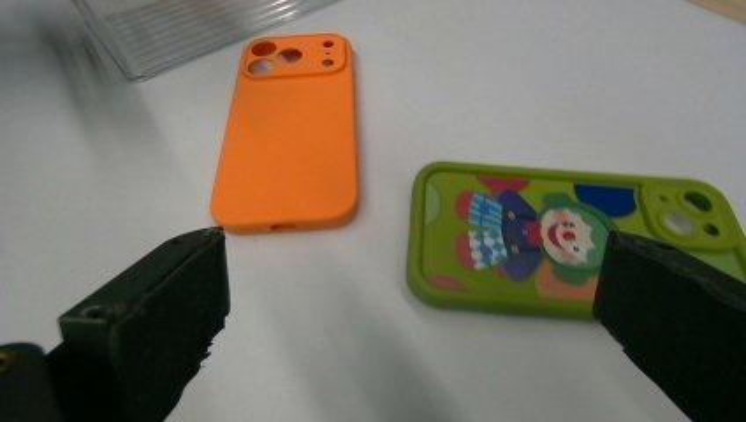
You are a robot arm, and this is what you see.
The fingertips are 0.070m off the tabletop.
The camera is 0.169m above the tabletop.
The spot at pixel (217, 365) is 0.000m above the tabletop.
